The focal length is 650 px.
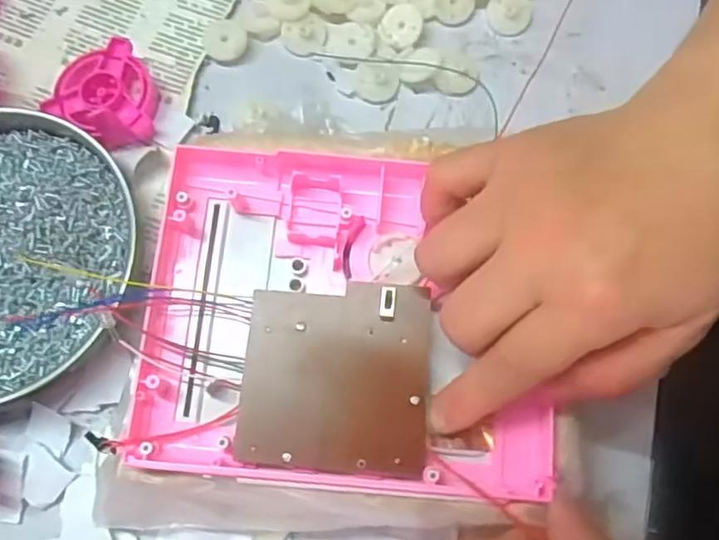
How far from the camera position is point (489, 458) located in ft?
0.842

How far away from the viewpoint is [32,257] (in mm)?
295

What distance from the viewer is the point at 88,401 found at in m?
0.286

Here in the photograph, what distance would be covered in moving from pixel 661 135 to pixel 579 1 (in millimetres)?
169

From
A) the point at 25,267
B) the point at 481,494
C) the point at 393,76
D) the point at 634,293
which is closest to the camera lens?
the point at 634,293

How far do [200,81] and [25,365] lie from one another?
162 millimetres

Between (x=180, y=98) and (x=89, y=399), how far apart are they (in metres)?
0.154

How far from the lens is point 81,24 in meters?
0.343

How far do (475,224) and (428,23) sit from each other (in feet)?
0.531

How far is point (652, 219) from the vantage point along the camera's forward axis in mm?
201

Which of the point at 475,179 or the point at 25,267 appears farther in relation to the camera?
the point at 25,267

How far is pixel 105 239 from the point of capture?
29.7cm

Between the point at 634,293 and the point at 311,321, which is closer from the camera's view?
the point at 634,293

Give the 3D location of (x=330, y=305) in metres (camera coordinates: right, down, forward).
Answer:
(-0.012, 0.014, 0.262)

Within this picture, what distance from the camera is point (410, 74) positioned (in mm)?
328

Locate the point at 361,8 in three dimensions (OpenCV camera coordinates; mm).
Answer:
(1, -138, 340)

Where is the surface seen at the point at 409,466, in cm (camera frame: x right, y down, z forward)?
(1.9, 7.5, 24.6)

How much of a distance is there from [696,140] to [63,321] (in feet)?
0.862

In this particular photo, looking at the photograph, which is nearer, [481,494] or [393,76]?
[481,494]

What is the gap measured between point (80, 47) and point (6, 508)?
0.228 metres

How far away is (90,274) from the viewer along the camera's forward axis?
0.972 feet

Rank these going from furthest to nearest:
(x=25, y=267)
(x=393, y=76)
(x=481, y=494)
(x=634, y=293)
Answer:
(x=393, y=76), (x=25, y=267), (x=481, y=494), (x=634, y=293)

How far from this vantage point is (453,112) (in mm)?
330
